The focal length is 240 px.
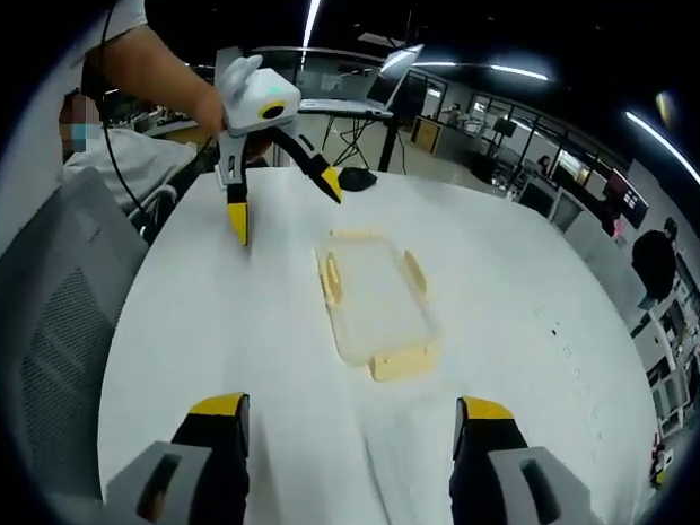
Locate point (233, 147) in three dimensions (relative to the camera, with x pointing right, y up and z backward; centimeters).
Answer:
(-12.8, 13.1, -21.9)

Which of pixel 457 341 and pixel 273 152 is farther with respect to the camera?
pixel 273 152

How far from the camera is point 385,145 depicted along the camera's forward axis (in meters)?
0.78

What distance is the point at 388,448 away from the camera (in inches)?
5.56

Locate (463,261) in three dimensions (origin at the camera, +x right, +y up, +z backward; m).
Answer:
(0.178, 0.004, -0.345)

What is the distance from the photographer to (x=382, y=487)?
116 mm

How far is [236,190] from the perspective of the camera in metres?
0.23

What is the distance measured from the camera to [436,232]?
39.6 centimetres

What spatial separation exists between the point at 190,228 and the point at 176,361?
0.705 feet

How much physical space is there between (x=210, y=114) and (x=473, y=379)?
41.5 cm

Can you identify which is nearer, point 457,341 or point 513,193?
point 457,341

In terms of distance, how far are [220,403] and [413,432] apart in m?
0.15

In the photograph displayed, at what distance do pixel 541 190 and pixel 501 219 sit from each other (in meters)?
3.64

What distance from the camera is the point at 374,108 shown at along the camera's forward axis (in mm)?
562

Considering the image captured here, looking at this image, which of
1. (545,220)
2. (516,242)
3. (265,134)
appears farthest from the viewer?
(545,220)

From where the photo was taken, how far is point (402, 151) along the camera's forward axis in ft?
12.23

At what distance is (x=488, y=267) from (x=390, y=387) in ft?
0.91

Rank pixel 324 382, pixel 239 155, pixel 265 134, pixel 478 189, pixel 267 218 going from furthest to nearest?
pixel 478 189 > pixel 267 218 > pixel 265 134 > pixel 239 155 > pixel 324 382

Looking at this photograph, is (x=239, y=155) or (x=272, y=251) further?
(x=272, y=251)

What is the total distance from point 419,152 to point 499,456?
4.73m

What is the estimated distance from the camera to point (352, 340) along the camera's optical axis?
0.695 feet

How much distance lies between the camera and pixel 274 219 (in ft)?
1.12

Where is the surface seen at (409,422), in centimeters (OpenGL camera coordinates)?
(5.0, -13.1, -16.0)
